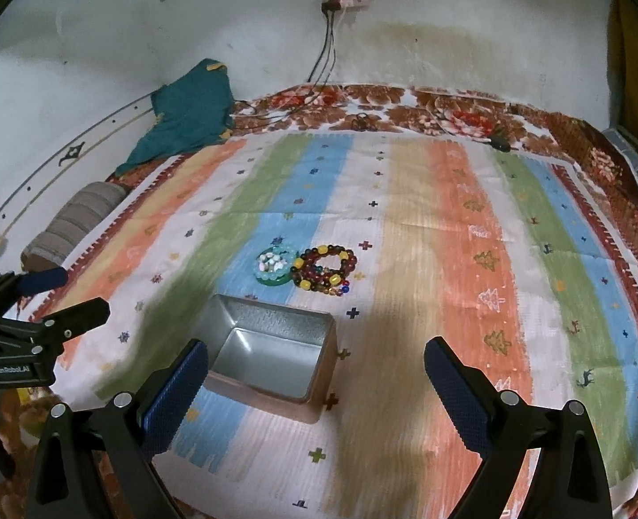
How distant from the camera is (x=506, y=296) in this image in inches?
12.08

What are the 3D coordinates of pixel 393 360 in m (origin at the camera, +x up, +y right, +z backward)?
(-0.109, 0.081, -0.274)

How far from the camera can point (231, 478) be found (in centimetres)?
17.5

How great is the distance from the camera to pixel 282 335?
1.020 feet

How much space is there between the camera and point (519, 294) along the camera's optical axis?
0.30 meters

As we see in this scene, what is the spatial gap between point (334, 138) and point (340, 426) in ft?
2.27

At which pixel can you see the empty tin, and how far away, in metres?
(273, 356), 0.296 metres

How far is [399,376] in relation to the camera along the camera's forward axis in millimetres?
259

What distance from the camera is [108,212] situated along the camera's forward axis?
2.035 ft

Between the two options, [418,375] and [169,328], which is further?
[169,328]

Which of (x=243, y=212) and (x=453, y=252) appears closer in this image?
(x=453, y=252)

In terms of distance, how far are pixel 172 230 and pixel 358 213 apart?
37.2 centimetres

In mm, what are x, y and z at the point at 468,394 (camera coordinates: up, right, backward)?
(-43, 48, -71)

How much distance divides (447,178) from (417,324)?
0.37 metres

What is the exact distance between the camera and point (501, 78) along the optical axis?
26.53 inches

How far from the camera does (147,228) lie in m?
0.53

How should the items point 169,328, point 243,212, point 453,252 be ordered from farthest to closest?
1. point 243,212
2. point 453,252
3. point 169,328

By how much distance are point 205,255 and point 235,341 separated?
186 mm
